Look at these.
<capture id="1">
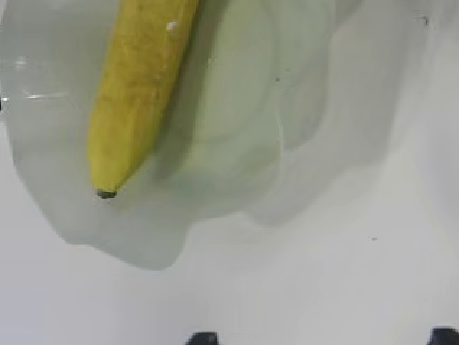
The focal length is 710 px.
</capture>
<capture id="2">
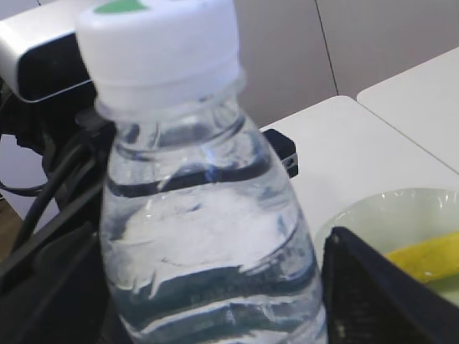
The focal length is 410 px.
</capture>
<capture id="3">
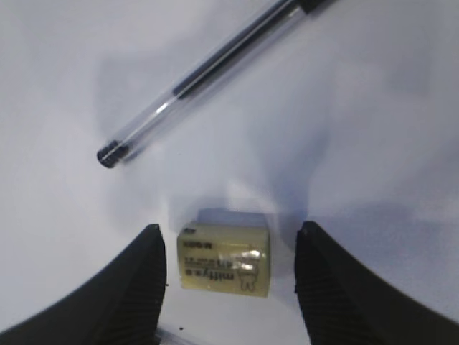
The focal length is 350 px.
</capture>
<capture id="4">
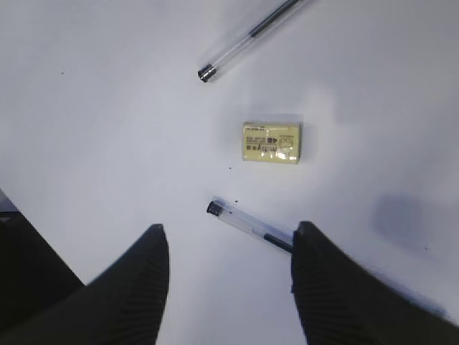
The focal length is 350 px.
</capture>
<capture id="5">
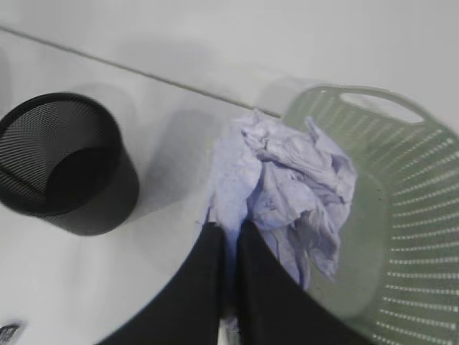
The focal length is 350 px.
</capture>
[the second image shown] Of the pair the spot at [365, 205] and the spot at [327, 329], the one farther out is the spot at [365, 205].
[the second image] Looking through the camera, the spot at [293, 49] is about 138.3 cm away.
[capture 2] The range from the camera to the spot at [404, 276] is 9.2 cm.
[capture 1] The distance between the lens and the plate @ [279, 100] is 36.6 cm.
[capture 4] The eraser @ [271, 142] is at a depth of 19.6 cm.
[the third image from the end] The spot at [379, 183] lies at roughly 11.4 cm from the camera.
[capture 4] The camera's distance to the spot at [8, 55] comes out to 25.5 cm.
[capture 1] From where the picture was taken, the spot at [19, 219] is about 51.0 cm away.
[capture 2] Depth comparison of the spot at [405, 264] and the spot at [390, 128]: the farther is the spot at [390, 128].
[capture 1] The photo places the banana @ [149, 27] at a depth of 38.0 cm.
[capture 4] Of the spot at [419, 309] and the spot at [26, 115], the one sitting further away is the spot at [26, 115].
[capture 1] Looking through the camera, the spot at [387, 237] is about 32.2 cm away.
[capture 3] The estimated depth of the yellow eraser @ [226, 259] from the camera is 12.1 cm.
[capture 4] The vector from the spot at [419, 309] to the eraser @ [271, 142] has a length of 13.2 cm.
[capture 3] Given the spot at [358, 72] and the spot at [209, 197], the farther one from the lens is the spot at [209, 197].
